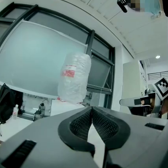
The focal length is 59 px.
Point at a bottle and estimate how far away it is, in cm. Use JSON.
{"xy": [74, 78], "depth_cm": 47.2}
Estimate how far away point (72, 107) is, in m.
0.440
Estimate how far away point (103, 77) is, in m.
1.835
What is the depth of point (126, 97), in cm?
131.0
